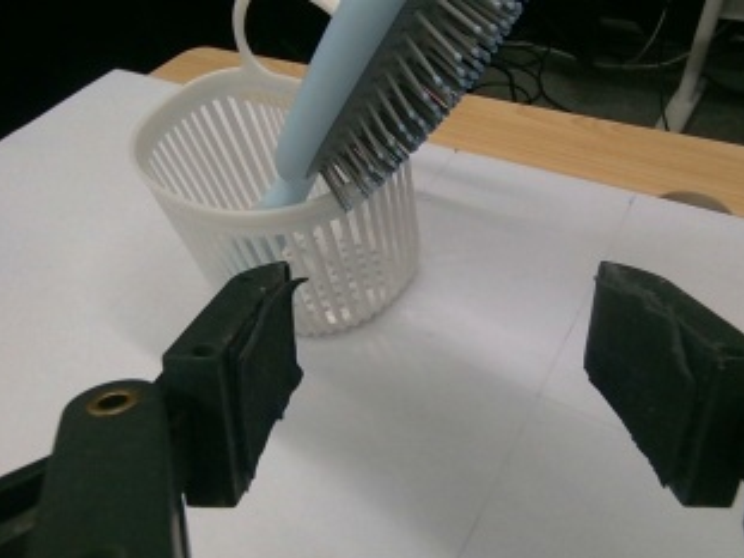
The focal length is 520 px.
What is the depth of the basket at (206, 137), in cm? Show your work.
Real size ≈ 15.7 cm
Edge pixels: (180, 92), (388, 303)
Size in the image = √((388 - 180)² + (303 - 92)²) = 296 px
Depth = focal length · real size / size in the image = 520 · 15.7 / 296 = 27.6 cm
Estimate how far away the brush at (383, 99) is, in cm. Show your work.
Real size ≈ 4.1 cm
Edge pixels: (313, 54), (432, 131)
Size in the image = √((432 - 313)² + (131 - 54)²) = 142 px
Depth = focal length · real size / size in the image = 520 · 4.1 / 142 = 15.0 cm
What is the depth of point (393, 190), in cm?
22.5
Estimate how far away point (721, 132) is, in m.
1.438
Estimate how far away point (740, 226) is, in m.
0.281
